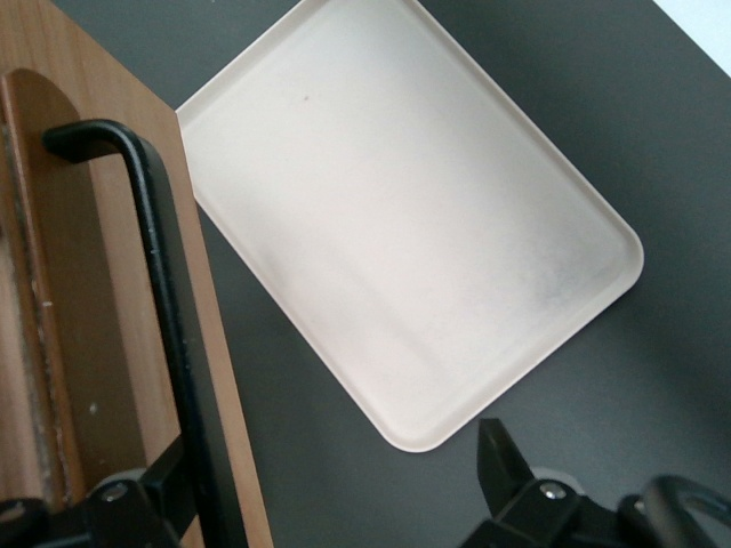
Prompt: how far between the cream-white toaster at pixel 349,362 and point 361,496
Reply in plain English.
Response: I can't tell, because I don't see any cream-white toaster.

Prompt: Find the distance between point 634,488 and the camera. Reply in plain English.
Response: It's roughly 356 mm from the lens.

Prompt: Where in the image can you see the tray?
Response: 400,218

Prompt: Locate a handle with one point.
Response: 173,309

